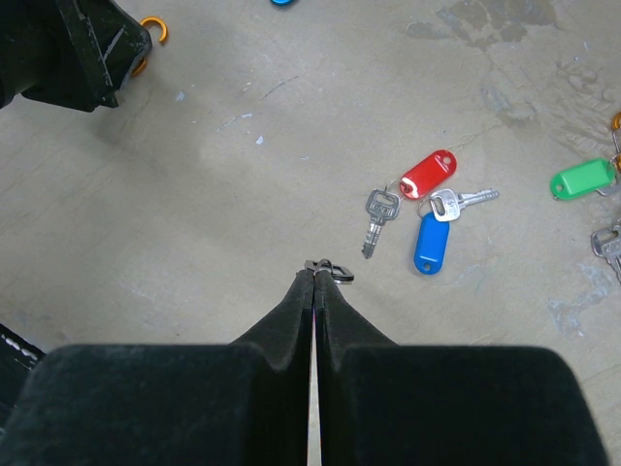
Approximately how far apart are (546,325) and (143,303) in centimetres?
31.2

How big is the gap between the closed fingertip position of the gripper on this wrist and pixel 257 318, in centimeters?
15.7

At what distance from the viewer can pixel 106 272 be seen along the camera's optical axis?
294 mm

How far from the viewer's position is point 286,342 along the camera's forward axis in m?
0.080

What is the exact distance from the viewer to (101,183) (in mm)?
295

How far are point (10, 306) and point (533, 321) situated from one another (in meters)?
0.406

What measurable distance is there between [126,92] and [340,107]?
16.7 centimetres

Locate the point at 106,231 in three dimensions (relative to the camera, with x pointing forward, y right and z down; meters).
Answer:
(0.294, -0.164, -0.005)

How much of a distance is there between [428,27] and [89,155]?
11.11 inches

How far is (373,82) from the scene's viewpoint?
0.293m

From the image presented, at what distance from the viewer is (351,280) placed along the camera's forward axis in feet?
0.939

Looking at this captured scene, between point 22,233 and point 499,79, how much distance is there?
1.282 feet

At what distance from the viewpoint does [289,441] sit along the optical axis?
0.063 meters

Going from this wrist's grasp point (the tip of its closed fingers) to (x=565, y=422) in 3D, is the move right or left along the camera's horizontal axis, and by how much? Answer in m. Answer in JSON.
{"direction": "right", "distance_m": 0.021}

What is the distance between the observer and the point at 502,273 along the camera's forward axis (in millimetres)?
291

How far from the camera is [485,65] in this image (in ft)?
0.959

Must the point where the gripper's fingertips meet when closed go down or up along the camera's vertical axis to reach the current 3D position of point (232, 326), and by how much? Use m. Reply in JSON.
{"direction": "down", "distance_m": 0.052}

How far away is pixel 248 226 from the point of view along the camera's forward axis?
0.293m

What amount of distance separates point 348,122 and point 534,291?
0.193m

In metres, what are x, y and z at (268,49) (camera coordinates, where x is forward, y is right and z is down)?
(0.294, -0.038, -0.147)

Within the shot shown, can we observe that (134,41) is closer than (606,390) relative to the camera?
Yes

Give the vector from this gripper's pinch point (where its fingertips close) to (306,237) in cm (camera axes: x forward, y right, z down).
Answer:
(14.3, -0.7, -1.6)

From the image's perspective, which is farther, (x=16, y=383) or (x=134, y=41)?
(x=16, y=383)

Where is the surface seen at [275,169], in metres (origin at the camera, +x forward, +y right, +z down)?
(0.294, -0.032, -0.053)
